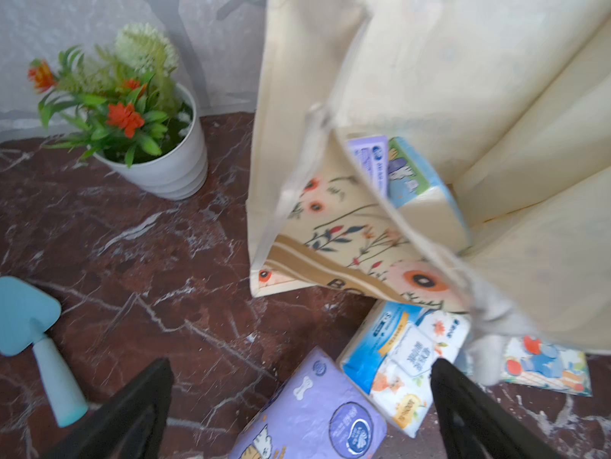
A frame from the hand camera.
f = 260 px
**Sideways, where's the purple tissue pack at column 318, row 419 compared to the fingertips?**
1.6 centimeters to the right

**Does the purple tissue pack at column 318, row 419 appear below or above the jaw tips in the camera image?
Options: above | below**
below

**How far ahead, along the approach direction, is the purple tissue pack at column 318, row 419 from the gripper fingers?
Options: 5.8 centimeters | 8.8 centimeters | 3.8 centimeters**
8.8 centimeters

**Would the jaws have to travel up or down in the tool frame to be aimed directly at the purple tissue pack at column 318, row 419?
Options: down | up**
down

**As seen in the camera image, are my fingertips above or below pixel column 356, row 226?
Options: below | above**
below

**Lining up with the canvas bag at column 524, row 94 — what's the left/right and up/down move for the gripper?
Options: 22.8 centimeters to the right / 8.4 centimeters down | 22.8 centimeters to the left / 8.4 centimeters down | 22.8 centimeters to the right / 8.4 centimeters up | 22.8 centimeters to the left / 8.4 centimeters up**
22.8 centimeters to the right / 8.4 centimeters up

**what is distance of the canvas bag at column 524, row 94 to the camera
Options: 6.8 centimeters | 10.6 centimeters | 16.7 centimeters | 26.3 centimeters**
26.3 centimeters

